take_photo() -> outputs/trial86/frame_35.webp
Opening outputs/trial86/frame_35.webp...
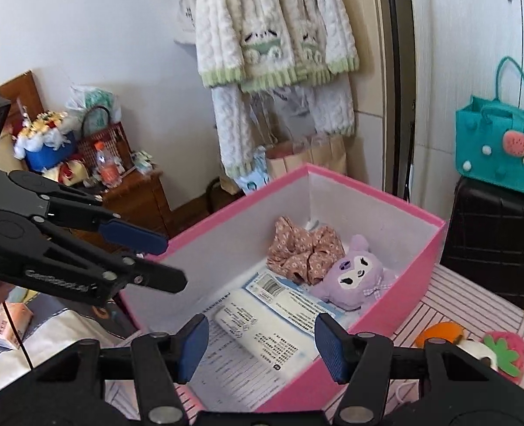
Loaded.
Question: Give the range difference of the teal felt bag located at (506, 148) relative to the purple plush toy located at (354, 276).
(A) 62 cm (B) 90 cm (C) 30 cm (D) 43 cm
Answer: C

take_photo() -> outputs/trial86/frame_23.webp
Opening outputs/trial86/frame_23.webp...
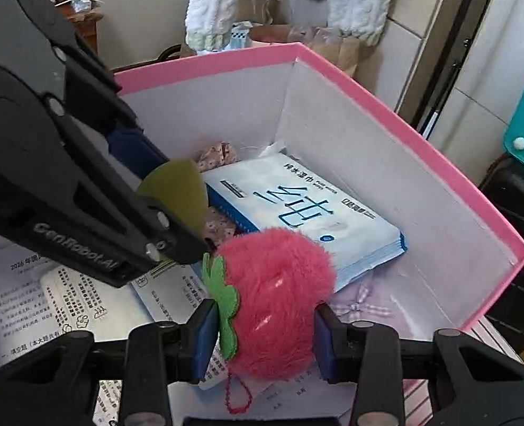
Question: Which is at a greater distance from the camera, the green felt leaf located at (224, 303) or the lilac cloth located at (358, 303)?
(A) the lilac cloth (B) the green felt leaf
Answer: A

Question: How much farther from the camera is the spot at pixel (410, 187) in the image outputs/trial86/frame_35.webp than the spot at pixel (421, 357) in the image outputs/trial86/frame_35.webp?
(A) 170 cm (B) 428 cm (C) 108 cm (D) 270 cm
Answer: C

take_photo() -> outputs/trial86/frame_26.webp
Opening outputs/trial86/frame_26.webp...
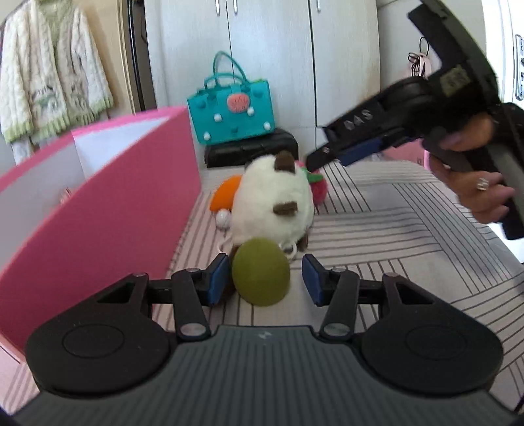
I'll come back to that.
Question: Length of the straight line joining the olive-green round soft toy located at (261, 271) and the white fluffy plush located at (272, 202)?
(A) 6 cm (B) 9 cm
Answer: A

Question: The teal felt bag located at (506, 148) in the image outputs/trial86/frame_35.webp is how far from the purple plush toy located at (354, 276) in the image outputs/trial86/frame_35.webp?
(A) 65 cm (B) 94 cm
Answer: A

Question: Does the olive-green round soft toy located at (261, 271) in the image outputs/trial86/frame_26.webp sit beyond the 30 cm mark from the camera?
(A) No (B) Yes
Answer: A

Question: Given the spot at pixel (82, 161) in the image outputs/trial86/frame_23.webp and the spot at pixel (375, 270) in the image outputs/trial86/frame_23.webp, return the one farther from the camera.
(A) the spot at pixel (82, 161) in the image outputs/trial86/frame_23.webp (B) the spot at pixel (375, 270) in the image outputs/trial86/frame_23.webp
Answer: B

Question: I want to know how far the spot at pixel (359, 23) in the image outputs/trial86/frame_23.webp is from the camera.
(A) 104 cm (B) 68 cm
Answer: A

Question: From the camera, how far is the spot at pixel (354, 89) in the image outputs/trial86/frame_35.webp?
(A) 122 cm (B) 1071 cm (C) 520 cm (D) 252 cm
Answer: A

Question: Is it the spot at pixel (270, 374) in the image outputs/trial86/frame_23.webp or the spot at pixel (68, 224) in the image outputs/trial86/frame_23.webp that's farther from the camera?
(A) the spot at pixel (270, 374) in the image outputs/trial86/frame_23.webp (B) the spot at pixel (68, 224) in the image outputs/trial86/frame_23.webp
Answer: A

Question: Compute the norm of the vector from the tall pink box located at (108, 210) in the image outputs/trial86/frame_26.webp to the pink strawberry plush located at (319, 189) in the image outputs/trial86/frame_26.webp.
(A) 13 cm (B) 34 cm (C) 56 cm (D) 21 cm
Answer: D

